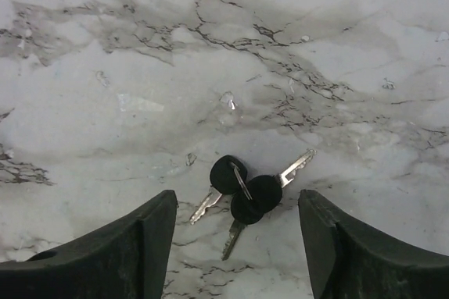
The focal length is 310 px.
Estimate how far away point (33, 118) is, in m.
0.211
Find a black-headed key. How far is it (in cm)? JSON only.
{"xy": [264, 191], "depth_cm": 19.0}
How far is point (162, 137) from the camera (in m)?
0.203
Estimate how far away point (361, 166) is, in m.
0.191
